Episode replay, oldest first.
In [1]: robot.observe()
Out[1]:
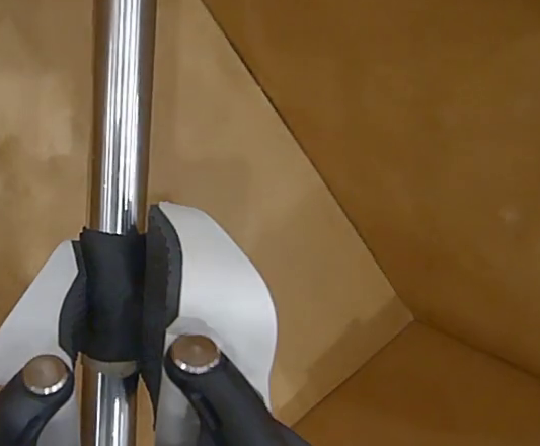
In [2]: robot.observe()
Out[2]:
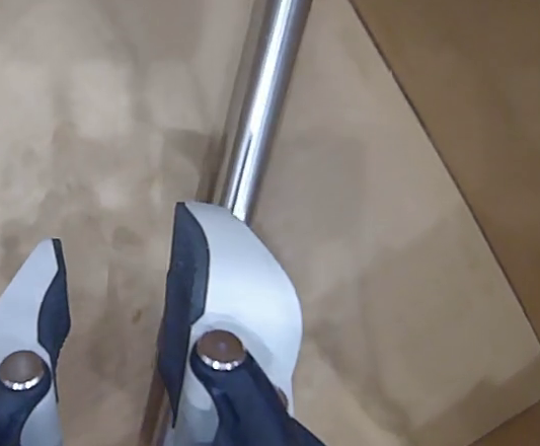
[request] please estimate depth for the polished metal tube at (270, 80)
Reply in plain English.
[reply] Measured from the camera, the polished metal tube at (270, 80) is 0.160 m away.
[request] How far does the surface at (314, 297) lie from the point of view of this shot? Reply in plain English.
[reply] The camera is separated from the surface at (314, 297) by 0.195 m.
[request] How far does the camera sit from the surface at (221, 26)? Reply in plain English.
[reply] From the lens, the surface at (221, 26) is about 0.165 m away.
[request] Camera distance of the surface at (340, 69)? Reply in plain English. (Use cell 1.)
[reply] The surface at (340, 69) has a depth from the camera of 0.172 m.
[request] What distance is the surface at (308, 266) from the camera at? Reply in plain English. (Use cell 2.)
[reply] The depth at the surface at (308, 266) is 0.192 m.
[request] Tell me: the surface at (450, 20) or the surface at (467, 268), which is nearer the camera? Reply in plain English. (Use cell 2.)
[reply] Between the surface at (450, 20) and the surface at (467, 268), the one closer to the camera is the surface at (450, 20).
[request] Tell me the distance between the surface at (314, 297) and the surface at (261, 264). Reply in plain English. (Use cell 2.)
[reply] The distance from the surface at (314, 297) to the surface at (261, 264) is 0.093 m.
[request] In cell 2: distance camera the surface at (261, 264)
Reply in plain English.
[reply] The camera is separated from the surface at (261, 264) by 0.106 m.
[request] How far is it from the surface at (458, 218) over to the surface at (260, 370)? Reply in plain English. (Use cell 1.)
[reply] The surface at (458, 218) and the surface at (260, 370) are 0.118 m apart.
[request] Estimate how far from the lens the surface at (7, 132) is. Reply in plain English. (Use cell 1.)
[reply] The estimated depth of the surface at (7, 132) from the camera is 0.184 m.
